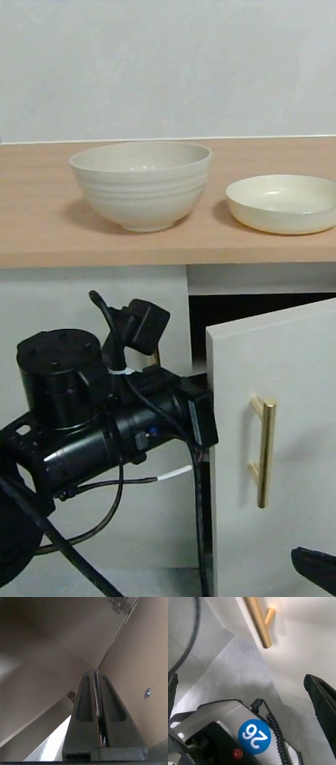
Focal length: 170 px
Operator: I need the actual distance from the spot at pixel (x=184, y=642) to the spot at pixel (x=211, y=608), not the on-screen one.
Options: 10 centimeters | 18 centimeters
Robot: 18 centimeters
Operator: I need the actual distance from the spot at pixel (x=205, y=664) to the spot at pixel (x=255, y=698), not the on-screen one.
Options: 95 centimeters | 163 centimeters | 55 centimeters | 32 centimeters
Robot: 32 centimeters
Operator: I need the actual distance from the spot at pixel (x=191, y=680) to the spot at pixel (x=182, y=673), not the on-screen one.
Options: 8 centimeters | 4 centimeters
Robot: 8 centimeters
Operator: Give the depth of the spot at pixel (x=184, y=642) relative to the camera.
Options: 38 centimeters | 70 centimeters | 129 centimeters
Robot: 70 centimeters
